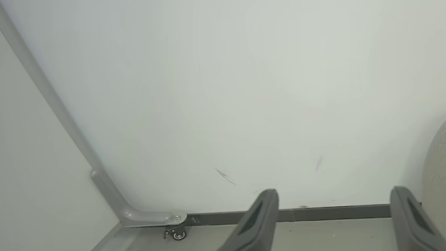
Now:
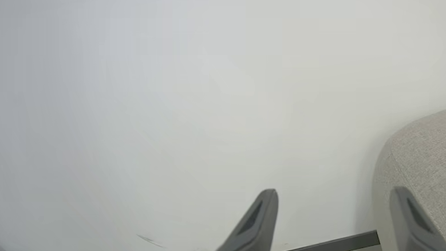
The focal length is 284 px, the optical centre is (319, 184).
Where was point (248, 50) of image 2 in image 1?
[349, 21]
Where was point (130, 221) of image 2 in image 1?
[213, 155]
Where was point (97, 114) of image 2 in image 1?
[212, 58]
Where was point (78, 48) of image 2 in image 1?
[211, 0]
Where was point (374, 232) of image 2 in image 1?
[416, 204]
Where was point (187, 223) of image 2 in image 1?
[258, 165]
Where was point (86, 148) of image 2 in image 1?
[194, 85]
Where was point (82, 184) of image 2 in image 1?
[182, 116]
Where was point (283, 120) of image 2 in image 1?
[362, 86]
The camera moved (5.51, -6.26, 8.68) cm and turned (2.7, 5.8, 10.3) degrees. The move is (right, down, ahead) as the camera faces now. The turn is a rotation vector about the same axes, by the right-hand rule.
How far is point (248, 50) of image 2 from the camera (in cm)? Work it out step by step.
In image 1: (349, 21)
Lens distortion: small
Without the rotation = (349, 21) rotated by (-2.7, -5.8, -10.3) degrees = (292, 38)
Disparity in x = 292 − 248 = 44 px
Pixels from centre = 292 − 319 = -27 px
Depth = (focal length × move right − pixels from centre × move ahead) ÷ disparity = (284 × 5.51 − (-27) × 8.68) ÷ 44 = (1564.84 − (-234.36)) ÷ 44 = 1799.2 ÷ 44 = 40.9 cm
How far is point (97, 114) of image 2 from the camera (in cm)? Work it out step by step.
In image 1: (212, 58)
Lens distortion: too large to triangulate
Depth by eye ≈ 44.6 cm
